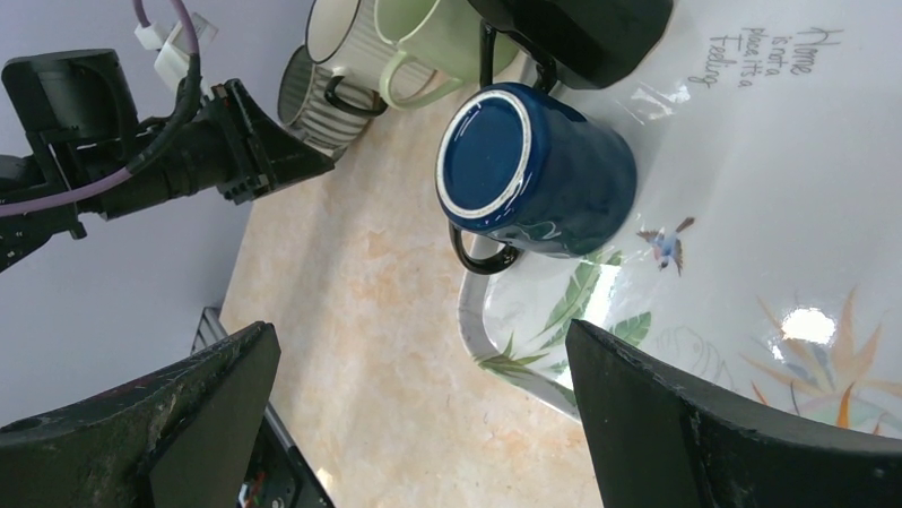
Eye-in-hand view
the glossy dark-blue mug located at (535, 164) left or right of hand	right
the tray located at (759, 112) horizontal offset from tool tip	right by 16.8 cm
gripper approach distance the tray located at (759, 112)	13.4 cm
